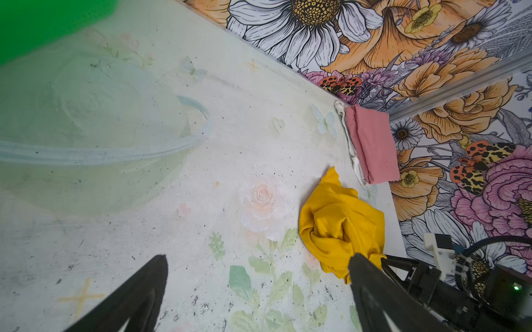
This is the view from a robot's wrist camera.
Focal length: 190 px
### is the green basket at [61, 17] down or up from the cloth at [340, 224] in the frame
up

### Horizontally in the image, which side of the cloth at [340, 224] is the gripper on?
left

### Pretend the robot grabs the green basket at [61, 17] and brings it to the cloth at [340, 224]. Does the gripper carry it left or right in the frame?
right

